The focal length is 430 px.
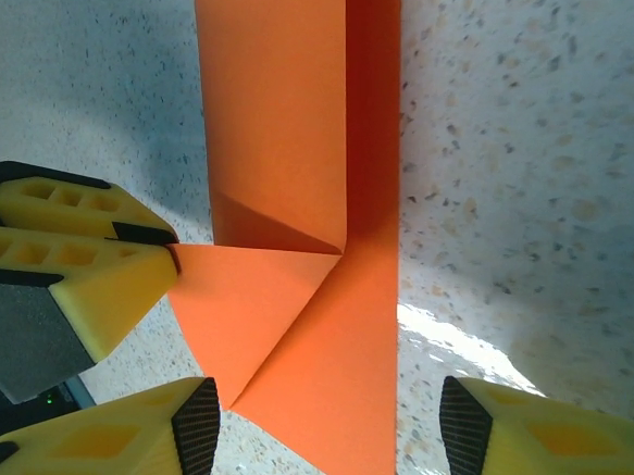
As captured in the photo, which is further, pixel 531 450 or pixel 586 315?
pixel 586 315

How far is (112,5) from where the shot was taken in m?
0.231

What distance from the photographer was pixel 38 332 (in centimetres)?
12.7

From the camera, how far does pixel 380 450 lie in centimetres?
13.5

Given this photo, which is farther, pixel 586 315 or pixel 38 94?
pixel 38 94

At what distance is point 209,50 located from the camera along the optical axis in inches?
6.59

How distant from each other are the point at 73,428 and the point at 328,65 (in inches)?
4.15

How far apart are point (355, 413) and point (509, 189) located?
8.9 centimetres

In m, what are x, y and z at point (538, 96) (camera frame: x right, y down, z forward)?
(0.046, -0.029, 0.086)

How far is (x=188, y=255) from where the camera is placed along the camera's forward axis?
0.148 metres

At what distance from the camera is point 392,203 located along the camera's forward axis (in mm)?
117

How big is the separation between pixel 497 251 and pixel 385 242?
3.2 cm

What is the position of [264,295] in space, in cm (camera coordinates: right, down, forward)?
(-1.7, 1.9, 13.8)

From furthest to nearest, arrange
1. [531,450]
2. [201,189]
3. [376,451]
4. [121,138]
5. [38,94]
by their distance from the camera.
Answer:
[38,94] > [121,138] > [201,189] > [376,451] > [531,450]

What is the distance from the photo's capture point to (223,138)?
0.168m

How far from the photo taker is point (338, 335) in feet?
0.459

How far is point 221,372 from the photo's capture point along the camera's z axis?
18.2cm

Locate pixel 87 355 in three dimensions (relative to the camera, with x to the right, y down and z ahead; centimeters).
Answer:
(-7.4, 3.8, 13.6)

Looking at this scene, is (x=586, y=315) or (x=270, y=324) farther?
(x=270, y=324)

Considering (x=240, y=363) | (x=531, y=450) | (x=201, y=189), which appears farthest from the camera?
(x=201, y=189)

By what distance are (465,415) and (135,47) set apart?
0.226m

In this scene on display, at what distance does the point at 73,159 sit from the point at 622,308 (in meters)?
0.354
